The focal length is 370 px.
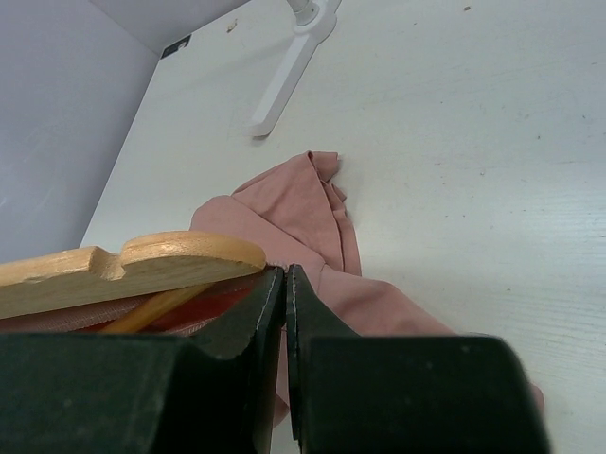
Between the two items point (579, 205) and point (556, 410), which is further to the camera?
point (579, 205)

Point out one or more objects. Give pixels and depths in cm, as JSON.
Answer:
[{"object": "t-shirt", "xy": [312, 218], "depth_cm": 36.5}]

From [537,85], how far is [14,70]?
84.3 cm

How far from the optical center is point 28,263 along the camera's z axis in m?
0.120

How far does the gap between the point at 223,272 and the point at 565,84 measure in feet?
1.013

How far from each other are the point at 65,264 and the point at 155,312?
0.130ft

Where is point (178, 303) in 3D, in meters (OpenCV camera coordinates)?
(-0.049, 0.028, 0.146)

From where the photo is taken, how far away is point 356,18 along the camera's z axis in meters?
0.478

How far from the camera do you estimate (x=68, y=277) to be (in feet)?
0.392

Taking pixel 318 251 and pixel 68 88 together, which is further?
pixel 68 88

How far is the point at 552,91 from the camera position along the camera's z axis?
11.45 inches

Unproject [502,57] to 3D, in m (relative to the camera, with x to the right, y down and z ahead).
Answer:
(0.179, -0.158, 0.330)

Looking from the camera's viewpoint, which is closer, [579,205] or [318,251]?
[579,205]

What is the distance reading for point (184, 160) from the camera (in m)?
0.615

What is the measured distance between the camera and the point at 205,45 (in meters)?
0.740

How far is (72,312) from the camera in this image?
0.485 ft

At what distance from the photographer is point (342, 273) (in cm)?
32.6

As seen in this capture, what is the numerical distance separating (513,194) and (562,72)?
110mm
